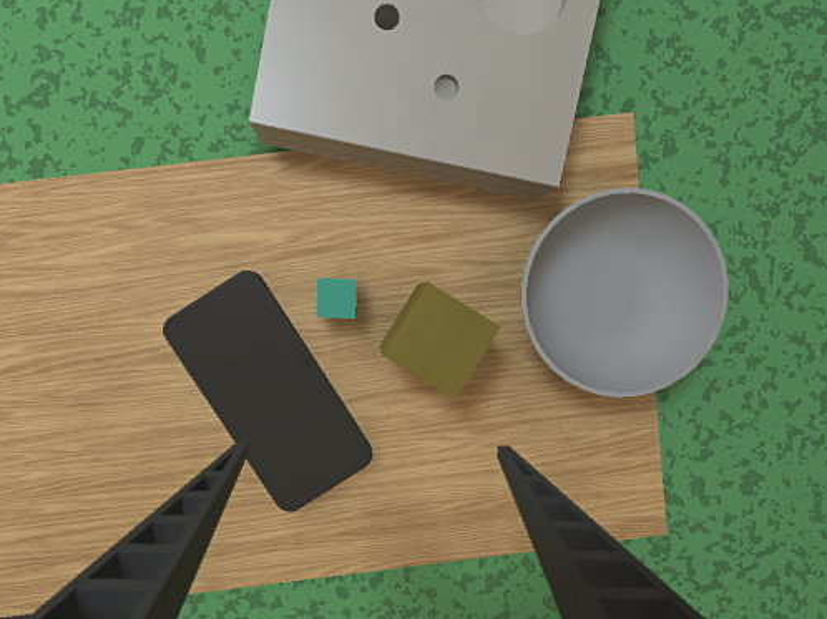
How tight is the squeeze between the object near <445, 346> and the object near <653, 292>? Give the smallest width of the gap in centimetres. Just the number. 1.8
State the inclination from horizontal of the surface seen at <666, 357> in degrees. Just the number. 56
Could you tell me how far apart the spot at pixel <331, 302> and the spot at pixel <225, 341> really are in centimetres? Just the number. 7.4
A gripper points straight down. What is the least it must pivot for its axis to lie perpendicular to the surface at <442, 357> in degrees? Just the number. 0
